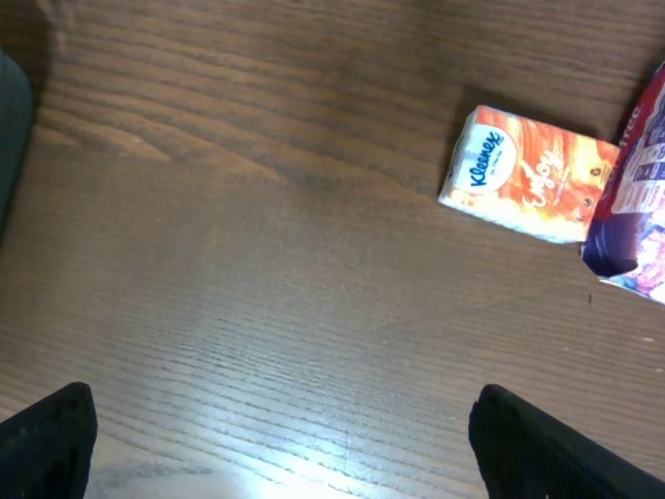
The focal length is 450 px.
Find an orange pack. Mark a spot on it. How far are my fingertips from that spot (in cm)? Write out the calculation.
Where the fingertips would meet: pixel (275, 410), depth: about 9.5 cm
Orange pack: pixel (531, 171), depth: about 22.9 cm
Forward = object depth - fingertip depth = 22.9 - 9.5 = 13.4 cm
Right of the fingertips: about 13.0 cm
Down from the fingertips: about -7.4 cm
Straight-line distance = sqrt(forward^2 + right^2 + down^2) = sqrt(13.4^2 + 13.0^2 + (-7.4)^2) = 20.1 cm
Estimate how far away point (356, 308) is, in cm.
26.8
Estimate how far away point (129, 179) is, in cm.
28.3
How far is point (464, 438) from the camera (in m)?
0.262
